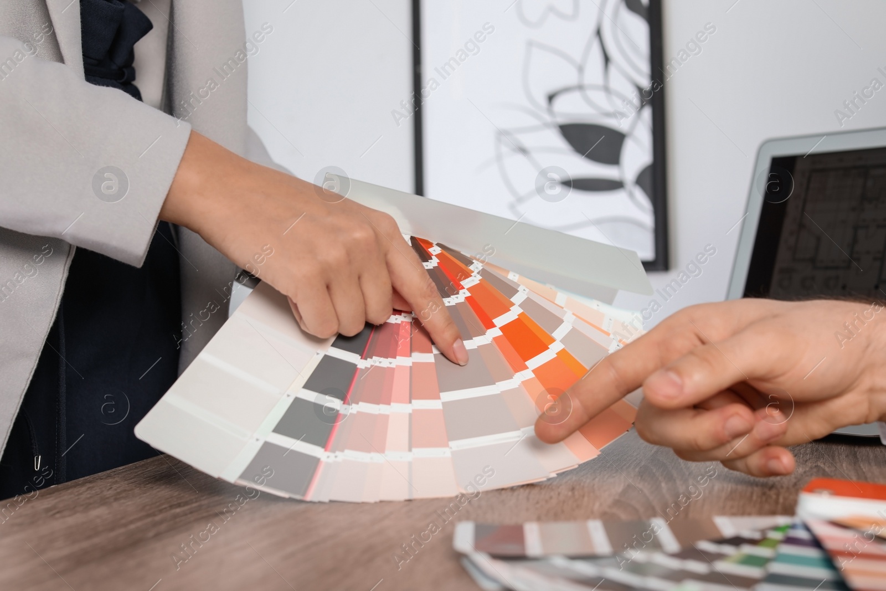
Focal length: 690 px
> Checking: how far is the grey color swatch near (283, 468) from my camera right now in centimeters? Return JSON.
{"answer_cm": 44.9}
